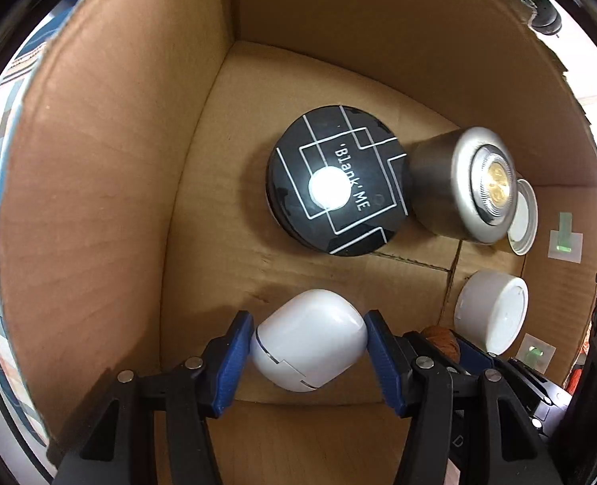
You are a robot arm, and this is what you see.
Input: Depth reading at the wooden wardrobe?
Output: I can't tell, because I don't see any wooden wardrobe.
Input: Is there a white cap in view?
Output: Yep.
Input: Give the pixel coordinates of a cardboard box.
Output: (106, 179)
Input: how far away is the walnut from the camera in this shot
Output: Approx. 13.8 centimetres.
Input: What's the depth to the surface at (462, 373)?
Output: Approx. 6.4 centimetres.
